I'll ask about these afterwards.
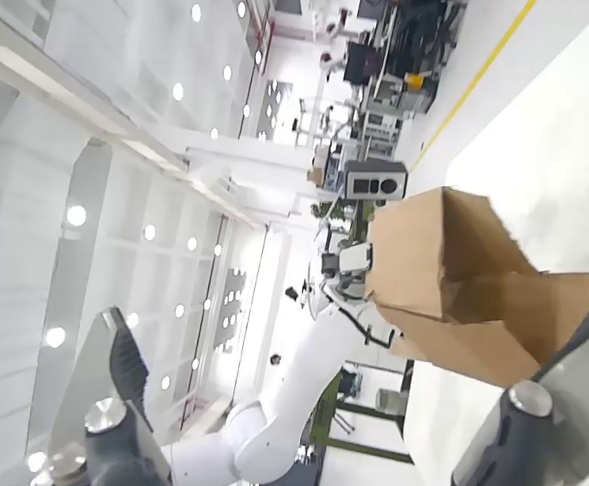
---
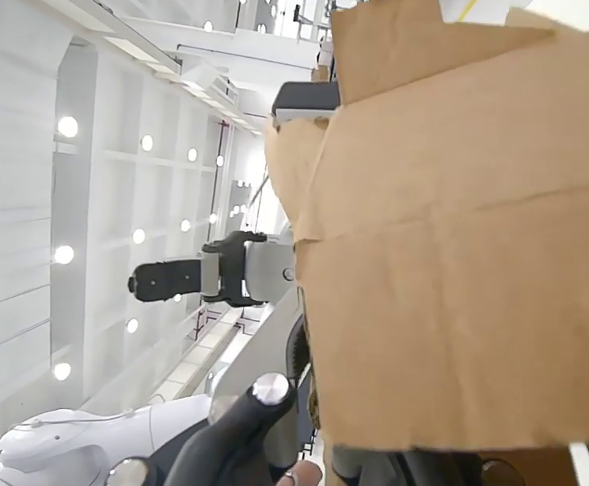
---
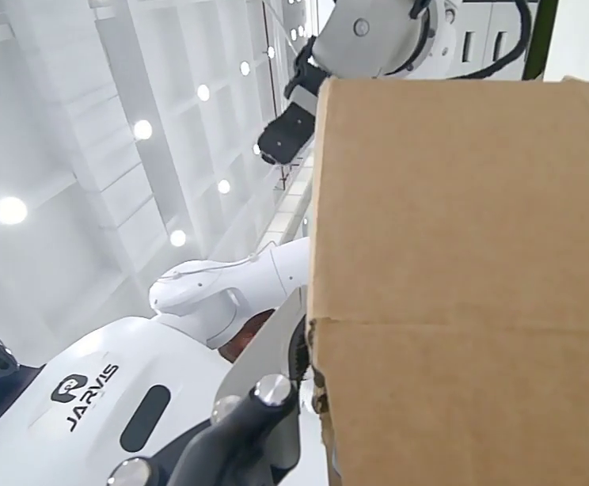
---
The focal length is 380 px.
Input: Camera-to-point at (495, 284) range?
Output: about 0.06 m
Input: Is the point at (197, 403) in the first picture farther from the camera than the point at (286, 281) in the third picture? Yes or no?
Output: yes
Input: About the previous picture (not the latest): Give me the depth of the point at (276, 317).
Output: about 0.11 m
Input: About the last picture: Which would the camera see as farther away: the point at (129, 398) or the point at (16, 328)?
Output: the point at (16, 328)
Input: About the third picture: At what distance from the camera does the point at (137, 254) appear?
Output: about 4.54 m
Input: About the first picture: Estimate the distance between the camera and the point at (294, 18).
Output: about 6.26 m
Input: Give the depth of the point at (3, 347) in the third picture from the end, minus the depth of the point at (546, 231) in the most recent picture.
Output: 3.76 m
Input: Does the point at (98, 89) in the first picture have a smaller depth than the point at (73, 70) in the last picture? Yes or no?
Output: no
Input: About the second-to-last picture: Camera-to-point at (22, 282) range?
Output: about 3.98 m
